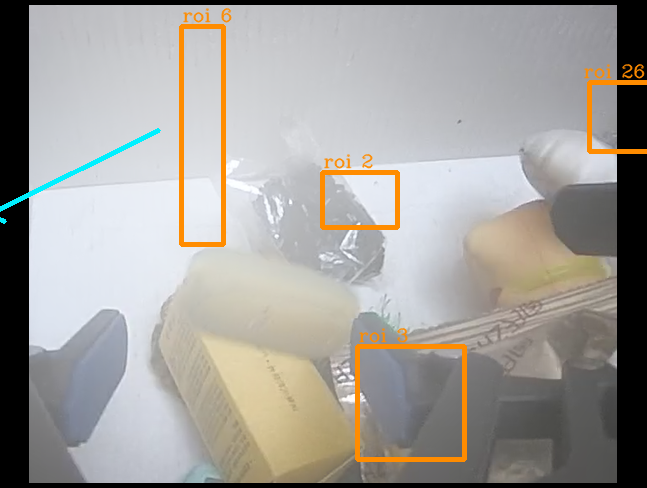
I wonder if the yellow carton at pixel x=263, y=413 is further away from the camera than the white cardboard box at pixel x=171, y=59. nope
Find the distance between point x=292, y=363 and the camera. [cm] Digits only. 18.2
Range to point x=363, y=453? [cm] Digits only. 16.9
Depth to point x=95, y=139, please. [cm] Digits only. 22.0
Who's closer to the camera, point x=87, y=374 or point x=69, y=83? point x=87, y=374
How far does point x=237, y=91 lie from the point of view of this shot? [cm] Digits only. 21.5
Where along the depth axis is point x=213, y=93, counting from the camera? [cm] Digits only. 21.3
